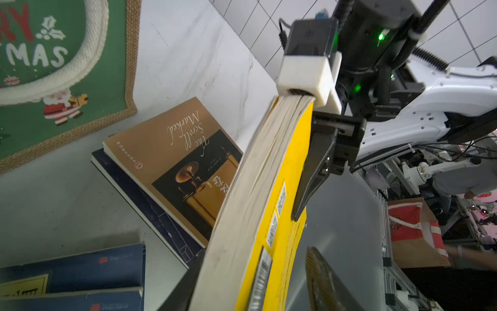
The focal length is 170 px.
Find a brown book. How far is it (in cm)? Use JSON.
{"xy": [175, 150], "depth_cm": 23.6}
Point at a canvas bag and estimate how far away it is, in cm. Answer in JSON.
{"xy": [53, 68], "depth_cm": 16.7}
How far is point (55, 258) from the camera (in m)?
0.179
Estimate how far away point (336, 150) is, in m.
0.191
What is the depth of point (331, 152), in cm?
17.5
